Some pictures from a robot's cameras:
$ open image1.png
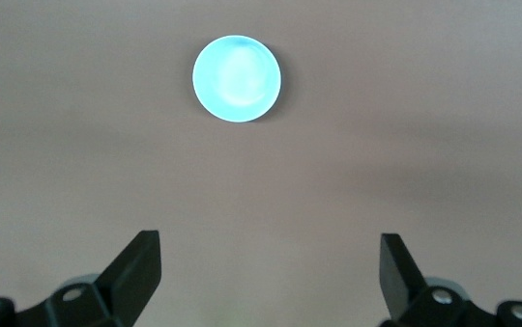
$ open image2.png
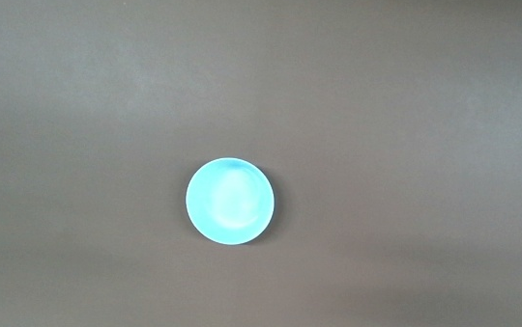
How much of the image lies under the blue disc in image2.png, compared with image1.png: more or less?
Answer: Less
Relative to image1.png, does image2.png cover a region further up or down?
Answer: Up
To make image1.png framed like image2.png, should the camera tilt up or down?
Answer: Up
